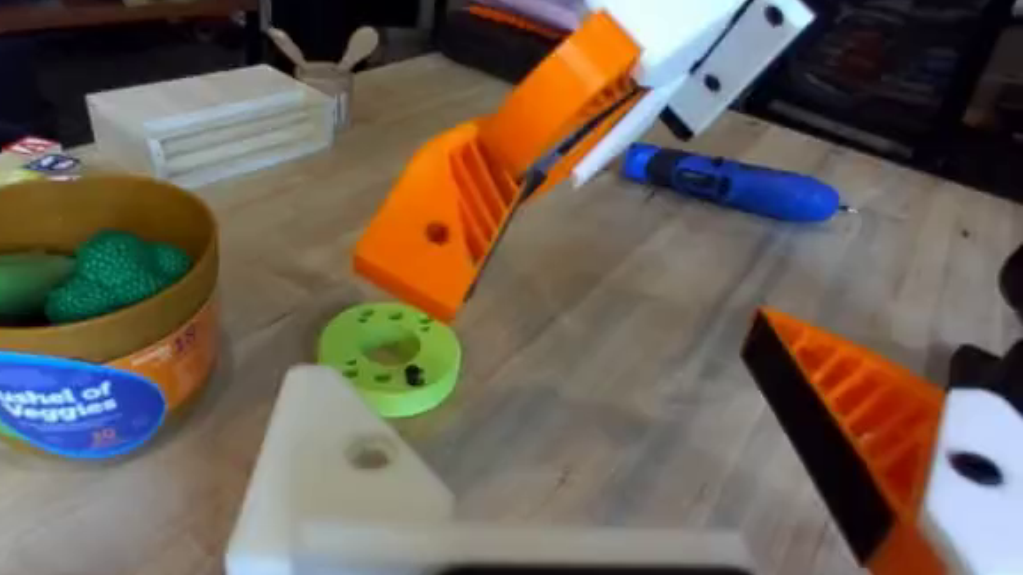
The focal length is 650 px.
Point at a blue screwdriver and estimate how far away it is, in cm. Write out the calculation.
Location: (731, 181)
Edge pixels: (730, 207), (739, 161)
Span in pixels = sqrt((739 - 730)**2 + (207 - 161)**2) = 47 px
Physical span ~ 4.4 cm
Distance = focal length * physical span / span in pixels = 650 * 4.4 / 47 = 60.9 cm
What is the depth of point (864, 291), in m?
0.552
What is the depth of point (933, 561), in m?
0.102
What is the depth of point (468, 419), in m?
0.382
